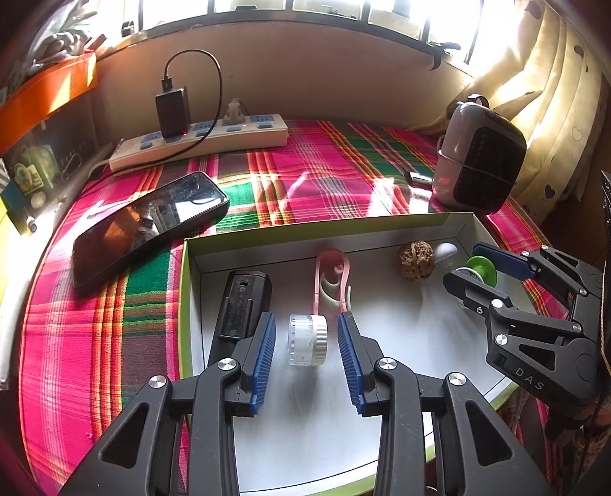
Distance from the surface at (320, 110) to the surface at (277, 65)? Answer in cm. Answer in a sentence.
The estimated distance from the surface at (320, 110) to the surface at (277, 65) is 12.6 centimetres.
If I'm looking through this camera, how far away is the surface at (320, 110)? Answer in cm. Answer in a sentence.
The range from the camera to the surface at (320, 110) is 38.8 centimetres.
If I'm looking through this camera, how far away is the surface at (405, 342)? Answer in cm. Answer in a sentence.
The depth of the surface at (405, 342) is 13.6 centimetres.
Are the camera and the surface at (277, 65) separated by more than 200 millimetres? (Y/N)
Y.
